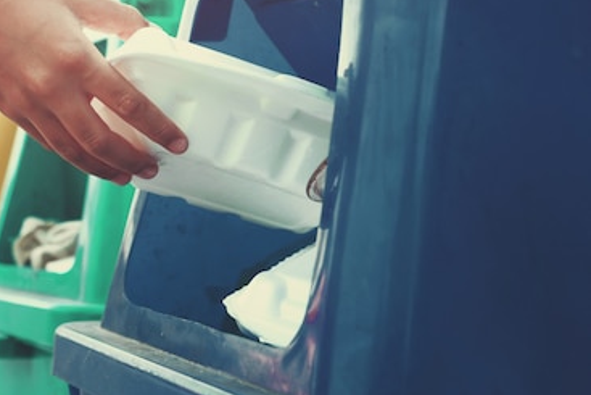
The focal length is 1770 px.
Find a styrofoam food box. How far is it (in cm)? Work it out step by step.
Position in the image: (229, 129)
Endpoints: (118, 49), (319, 203)
Size in pixels = √((319 - 118)² + (203 - 49)²) = 253 px
Physical size ≈ 15.0 cm
Depth = focal length × physical size / size in pixels = 1770 × 15.0 / 253 = 104.9 cm
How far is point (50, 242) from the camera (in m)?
1.527
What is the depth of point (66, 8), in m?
1.089
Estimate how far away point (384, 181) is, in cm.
94.5
